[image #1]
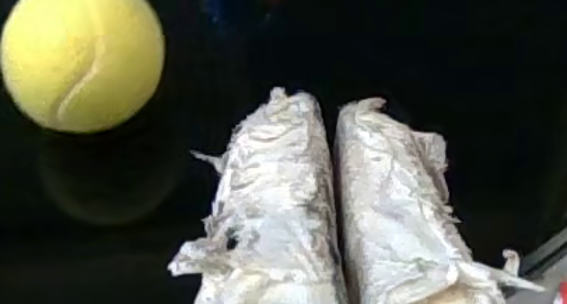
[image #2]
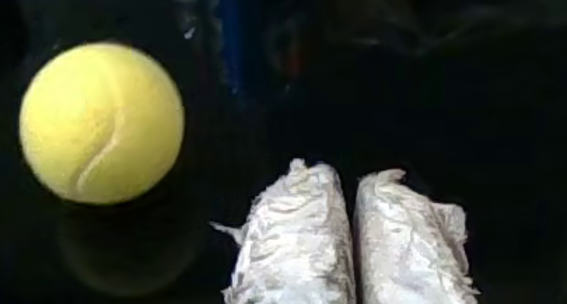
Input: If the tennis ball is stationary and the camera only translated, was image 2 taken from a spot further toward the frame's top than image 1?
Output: yes
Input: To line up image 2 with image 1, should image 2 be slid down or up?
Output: up
